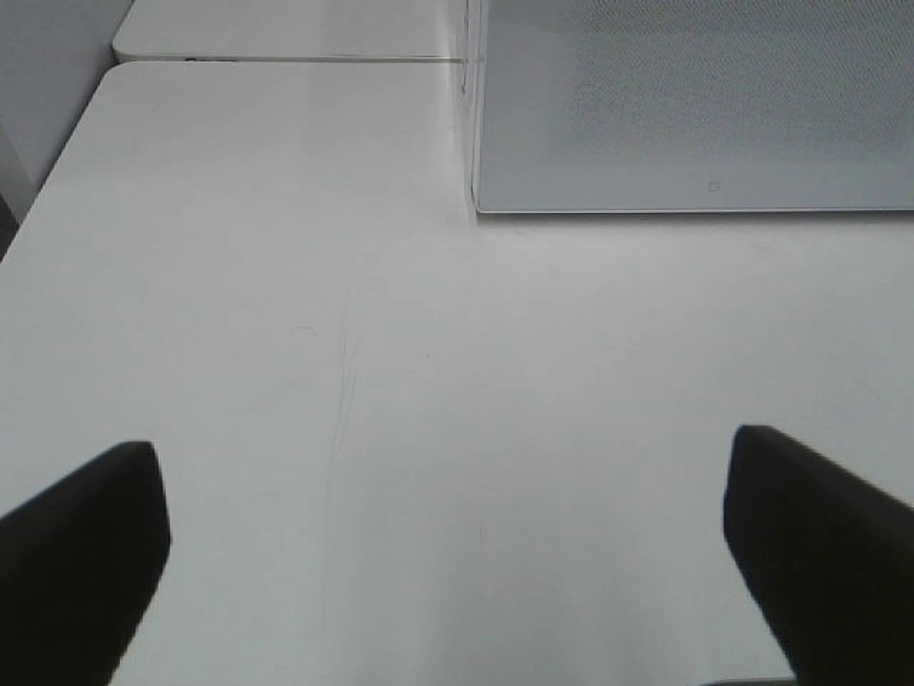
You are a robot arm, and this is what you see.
left-right and up-down from the gripper axis to the microwave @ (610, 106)	Right 11.0 cm / up 3.3 cm.
end effector to the microwave axial	38.8 cm.
